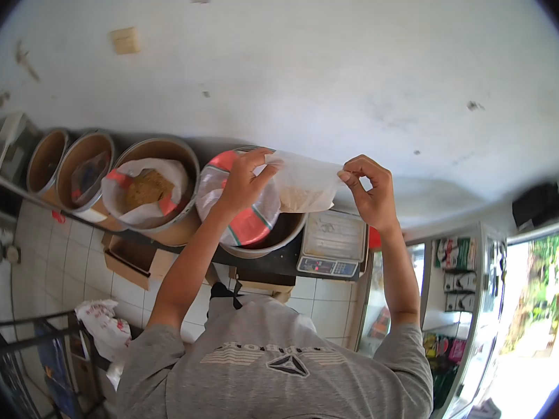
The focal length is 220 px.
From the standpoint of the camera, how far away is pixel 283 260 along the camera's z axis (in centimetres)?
110.0

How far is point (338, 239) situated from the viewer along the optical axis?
3.415 feet

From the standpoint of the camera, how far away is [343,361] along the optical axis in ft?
0.81

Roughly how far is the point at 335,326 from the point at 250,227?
4.197ft

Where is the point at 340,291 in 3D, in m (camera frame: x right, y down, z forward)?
(0.462, 0.621, 1.512)

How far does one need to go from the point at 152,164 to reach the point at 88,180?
0.63 m

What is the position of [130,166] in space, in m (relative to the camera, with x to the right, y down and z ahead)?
(-0.530, -0.154, 0.620)

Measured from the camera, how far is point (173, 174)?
0.64 m

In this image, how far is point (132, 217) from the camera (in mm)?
587

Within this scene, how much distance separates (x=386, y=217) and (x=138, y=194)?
882 mm

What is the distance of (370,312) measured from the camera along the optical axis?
1316mm

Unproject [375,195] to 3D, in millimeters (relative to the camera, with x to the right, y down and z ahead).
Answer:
(141, -20, 292)

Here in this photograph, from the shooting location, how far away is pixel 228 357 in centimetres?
22.6

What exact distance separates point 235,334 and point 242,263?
77.8cm

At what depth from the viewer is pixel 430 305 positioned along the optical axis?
806mm

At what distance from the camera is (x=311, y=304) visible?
4.689 ft
